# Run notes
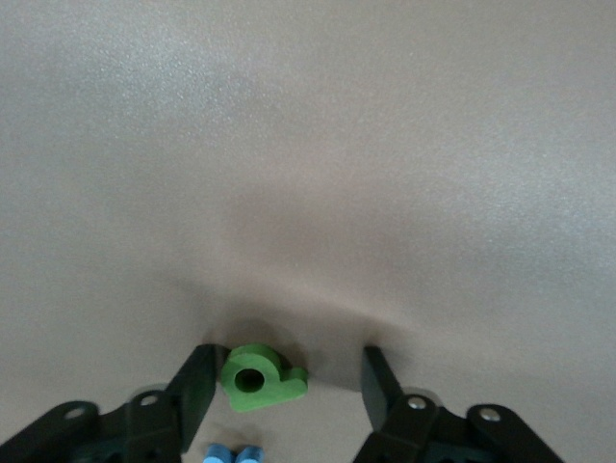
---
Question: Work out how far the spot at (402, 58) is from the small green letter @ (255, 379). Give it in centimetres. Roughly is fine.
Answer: ~13 centimetres

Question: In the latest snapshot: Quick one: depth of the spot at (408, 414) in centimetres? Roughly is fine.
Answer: ~11 centimetres

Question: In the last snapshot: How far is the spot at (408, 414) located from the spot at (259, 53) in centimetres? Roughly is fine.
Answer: ~13 centimetres

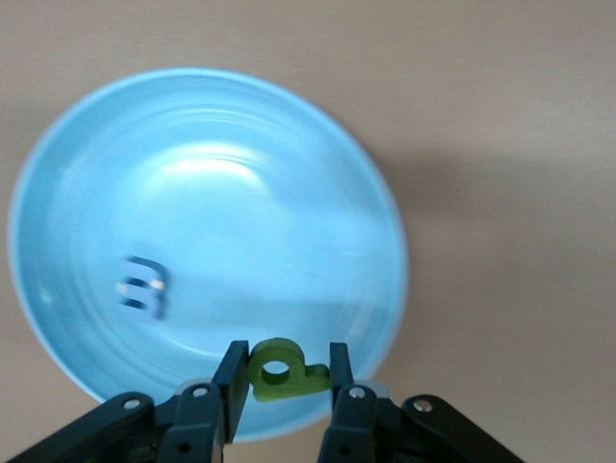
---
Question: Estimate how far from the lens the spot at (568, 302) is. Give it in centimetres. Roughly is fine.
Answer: ~22 centimetres

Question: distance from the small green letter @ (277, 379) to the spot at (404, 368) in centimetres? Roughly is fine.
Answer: ~11 centimetres

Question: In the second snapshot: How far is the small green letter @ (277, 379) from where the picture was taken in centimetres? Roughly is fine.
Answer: ~15 centimetres

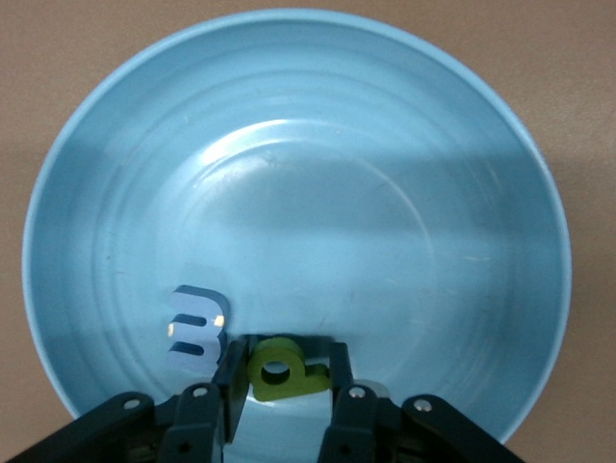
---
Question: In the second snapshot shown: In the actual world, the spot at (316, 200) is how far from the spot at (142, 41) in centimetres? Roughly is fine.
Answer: ~12 centimetres

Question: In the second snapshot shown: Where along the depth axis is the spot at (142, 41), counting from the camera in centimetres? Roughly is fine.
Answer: ~19 centimetres

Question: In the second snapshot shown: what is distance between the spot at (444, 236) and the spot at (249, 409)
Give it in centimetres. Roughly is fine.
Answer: ~15 centimetres

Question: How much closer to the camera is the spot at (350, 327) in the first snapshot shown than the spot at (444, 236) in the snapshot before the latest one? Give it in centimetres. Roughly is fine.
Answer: 6 centimetres

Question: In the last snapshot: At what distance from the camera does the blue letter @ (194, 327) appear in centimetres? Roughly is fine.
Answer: ~16 centimetres

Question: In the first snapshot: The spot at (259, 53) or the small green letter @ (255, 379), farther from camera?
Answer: The small green letter @ (255, 379)

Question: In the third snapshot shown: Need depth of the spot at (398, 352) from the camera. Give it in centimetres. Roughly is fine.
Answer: ~16 centimetres

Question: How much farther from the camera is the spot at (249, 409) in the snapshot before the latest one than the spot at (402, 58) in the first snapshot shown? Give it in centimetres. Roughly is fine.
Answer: 9 centimetres

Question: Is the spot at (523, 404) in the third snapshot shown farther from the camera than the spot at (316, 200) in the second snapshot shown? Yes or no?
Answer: No

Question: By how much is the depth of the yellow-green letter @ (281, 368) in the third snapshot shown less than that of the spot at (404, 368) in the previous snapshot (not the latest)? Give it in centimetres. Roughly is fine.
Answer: 7 centimetres

